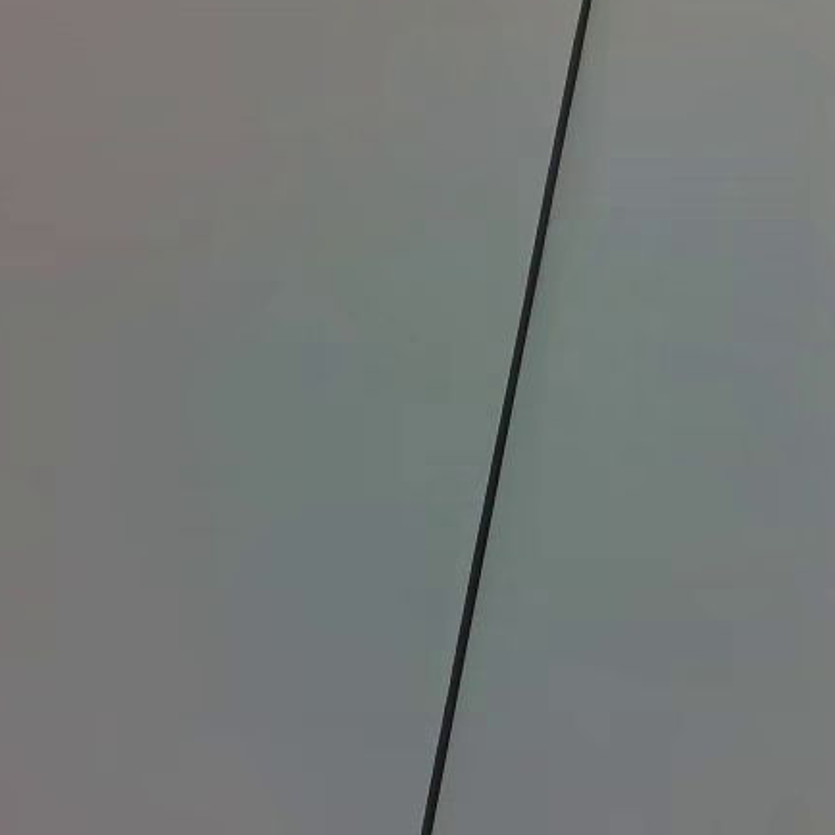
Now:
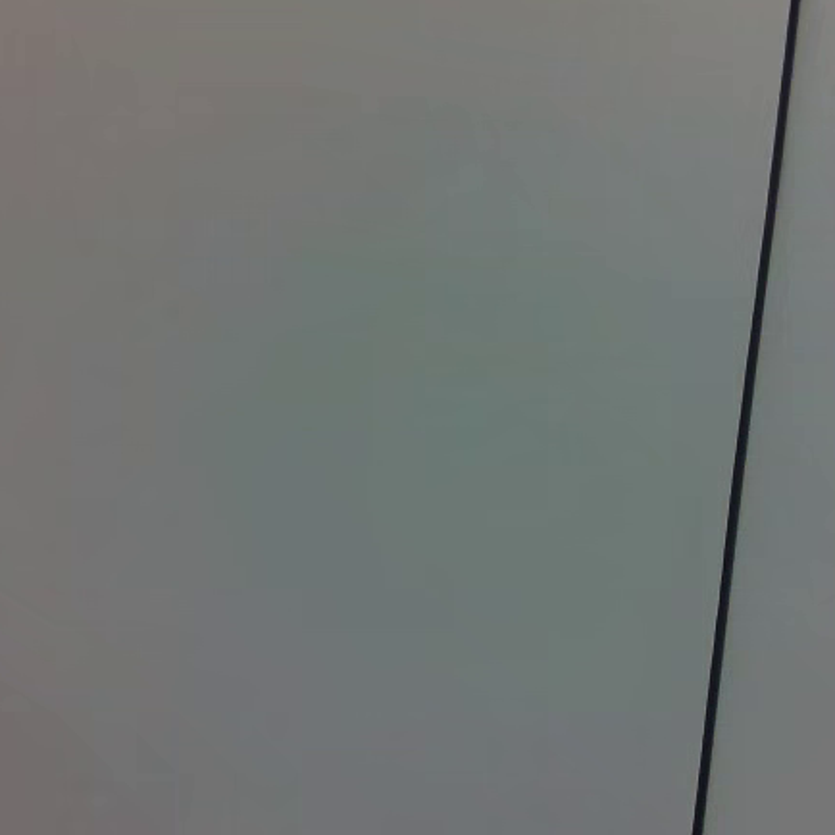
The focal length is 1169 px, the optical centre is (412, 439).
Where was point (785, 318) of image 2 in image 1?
[534, 413]
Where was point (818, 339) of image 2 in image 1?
[562, 436]
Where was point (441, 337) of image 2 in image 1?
[198, 403]
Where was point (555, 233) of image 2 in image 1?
[321, 309]
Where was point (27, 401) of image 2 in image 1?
out of view
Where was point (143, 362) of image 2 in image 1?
out of view
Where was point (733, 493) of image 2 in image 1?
[472, 581]
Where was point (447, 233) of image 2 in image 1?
[214, 298]
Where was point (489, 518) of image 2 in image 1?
[229, 592]
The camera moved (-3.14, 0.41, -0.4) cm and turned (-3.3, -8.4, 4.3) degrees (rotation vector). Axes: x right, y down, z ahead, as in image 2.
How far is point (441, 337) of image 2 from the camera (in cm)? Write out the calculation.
Same point in image 1: (198, 403)
Lens distortion: small
Corrected for the turn = (198, 403) rotated by (3.3, 8.4, -4.3) degrees = (367, 346)
Disparity in x = 367 - 441 = -74 px
Pixels from centre = 367 - 412 = -45 px
Depth = (focal length · move right - pixels from centre · move ahead) / disparity = (1169 · (-3.14) - (-45) · (-0.4)) / (-74) = (-3670.66 - 18) / (-74) = -3688.66 / (-74) = 49.8 cm
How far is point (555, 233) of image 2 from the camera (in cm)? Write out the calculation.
Same point in image 1: (321, 309)
Lens distortion: small
Corrected for the turn = (321, 309) rotated by (3.3, 8.4, -4.3) degrees = (480, 241)
Disparity in x = 480 - 555 = -75 px
Pixels from centre = 480 - 412 = 68 px
Depth = (focal length · move right - pixels from centre · move ahead) / disparity = (1169 · (-3.14) - 68 · (-0.4)) / (-75) = (-3670.66 - (-27.2)) / (-75) = -3643.46 / (-75) = 48.6 cm
